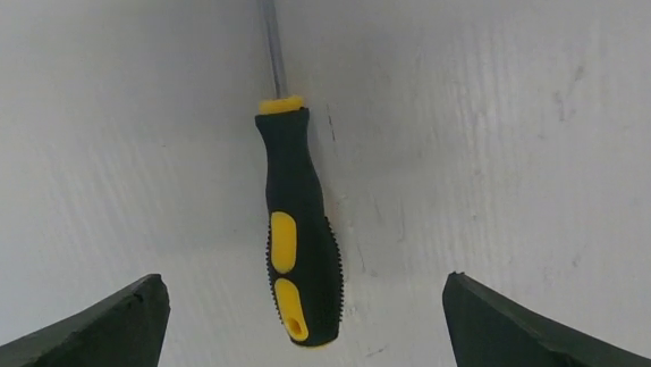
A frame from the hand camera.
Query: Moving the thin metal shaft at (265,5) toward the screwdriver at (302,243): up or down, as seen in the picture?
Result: down
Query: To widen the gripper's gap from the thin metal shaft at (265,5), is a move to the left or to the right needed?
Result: right
